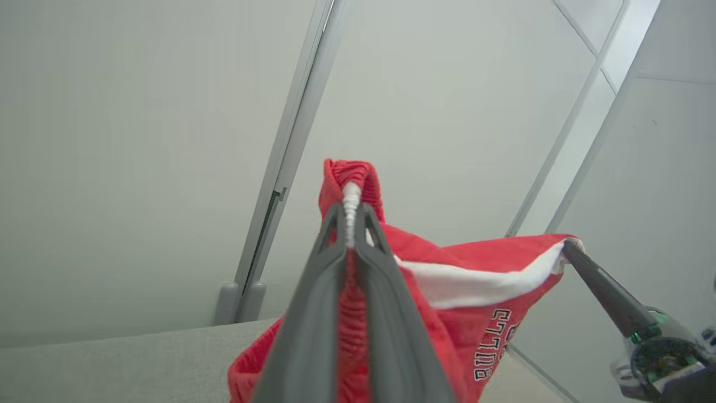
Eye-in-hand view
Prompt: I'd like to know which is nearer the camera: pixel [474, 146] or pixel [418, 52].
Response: pixel [418, 52]

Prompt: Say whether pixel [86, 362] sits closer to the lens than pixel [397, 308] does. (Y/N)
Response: N

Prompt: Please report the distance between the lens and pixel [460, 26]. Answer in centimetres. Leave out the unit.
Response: 69

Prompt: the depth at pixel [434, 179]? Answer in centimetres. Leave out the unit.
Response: 86

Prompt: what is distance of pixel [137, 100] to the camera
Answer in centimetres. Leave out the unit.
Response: 43

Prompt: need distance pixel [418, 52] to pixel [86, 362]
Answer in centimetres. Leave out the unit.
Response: 79

